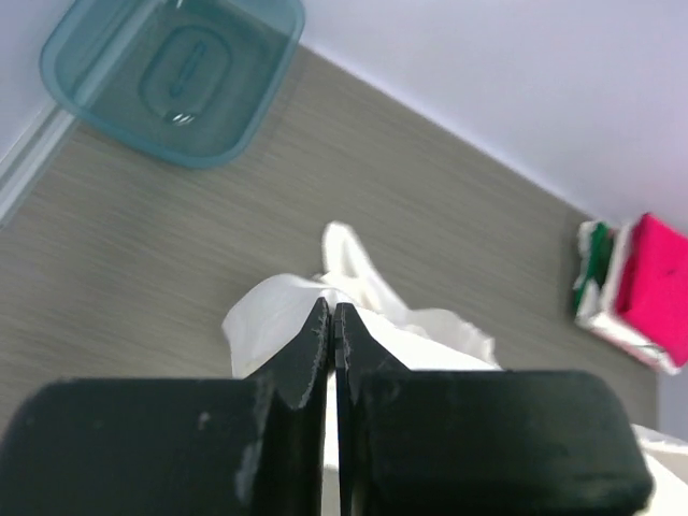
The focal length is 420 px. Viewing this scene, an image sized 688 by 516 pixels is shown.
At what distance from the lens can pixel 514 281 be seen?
0.751 m

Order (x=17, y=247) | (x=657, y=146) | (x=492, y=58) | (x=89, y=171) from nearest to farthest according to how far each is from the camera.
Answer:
(x=17, y=247)
(x=89, y=171)
(x=492, y=58)
(x=657, y=146)

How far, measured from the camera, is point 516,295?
74.4 cm

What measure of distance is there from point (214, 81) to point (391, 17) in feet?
0.936

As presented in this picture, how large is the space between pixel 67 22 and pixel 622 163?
2.864ft

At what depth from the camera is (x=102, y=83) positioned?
1.863ft

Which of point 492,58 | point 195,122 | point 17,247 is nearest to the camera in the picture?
point 17,247

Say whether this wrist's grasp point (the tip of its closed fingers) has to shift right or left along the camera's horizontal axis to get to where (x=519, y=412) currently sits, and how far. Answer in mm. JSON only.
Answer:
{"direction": "right", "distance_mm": 17}

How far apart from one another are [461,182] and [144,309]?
56.0cm

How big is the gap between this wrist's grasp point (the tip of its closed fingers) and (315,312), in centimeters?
1.9

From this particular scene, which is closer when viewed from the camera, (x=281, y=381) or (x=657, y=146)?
(x=281, y=381)

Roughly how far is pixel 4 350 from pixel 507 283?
72.0 cm

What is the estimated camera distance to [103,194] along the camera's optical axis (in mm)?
531

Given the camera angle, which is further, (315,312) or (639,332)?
(639,332)

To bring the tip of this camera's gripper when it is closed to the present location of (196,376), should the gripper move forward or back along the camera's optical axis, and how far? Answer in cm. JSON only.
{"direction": "forward", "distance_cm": 36.5}

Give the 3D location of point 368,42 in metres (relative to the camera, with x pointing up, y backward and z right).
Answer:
(0.356, -0.686, 0.038)

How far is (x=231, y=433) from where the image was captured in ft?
0.102

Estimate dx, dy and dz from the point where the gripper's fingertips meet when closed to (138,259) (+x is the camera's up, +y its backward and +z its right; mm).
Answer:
(19, -376, -255)

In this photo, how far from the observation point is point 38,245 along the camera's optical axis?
1.601ft

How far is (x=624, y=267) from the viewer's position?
72.3 cm

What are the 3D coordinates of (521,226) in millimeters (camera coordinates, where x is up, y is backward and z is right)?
(64, -794, 334)

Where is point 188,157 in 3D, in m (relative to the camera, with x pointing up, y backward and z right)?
(0.141, -0.576, -0.214)

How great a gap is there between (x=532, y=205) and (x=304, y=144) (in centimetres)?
46.3

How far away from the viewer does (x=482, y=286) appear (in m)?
0.720

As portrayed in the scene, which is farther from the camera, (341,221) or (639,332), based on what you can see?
(639,332)

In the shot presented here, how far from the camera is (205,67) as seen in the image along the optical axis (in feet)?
2.078

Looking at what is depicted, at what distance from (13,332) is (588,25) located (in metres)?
0.802
